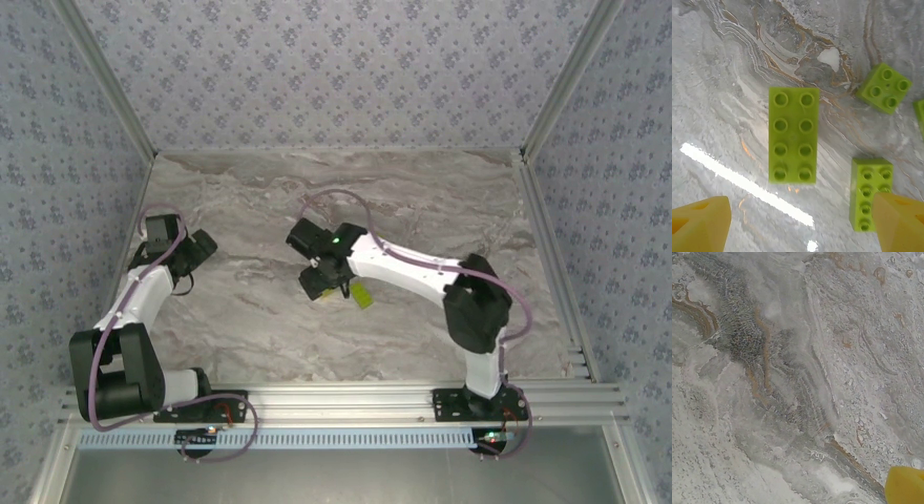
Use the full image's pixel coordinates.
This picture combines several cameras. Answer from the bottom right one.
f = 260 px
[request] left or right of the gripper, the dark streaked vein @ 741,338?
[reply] left
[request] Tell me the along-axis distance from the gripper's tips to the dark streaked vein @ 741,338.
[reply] roughly 10.9 centimeters
